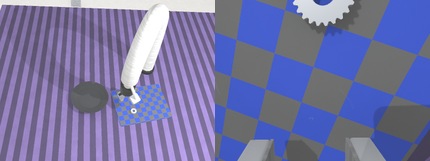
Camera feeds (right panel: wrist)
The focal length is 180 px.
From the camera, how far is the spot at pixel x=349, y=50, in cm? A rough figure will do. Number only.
10

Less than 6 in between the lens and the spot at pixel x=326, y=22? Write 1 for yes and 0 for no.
1

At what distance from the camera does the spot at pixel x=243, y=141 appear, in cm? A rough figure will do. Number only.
13

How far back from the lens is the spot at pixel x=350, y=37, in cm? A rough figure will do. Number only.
10

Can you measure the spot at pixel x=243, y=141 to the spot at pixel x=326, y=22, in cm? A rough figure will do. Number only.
10

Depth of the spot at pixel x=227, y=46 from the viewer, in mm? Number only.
104

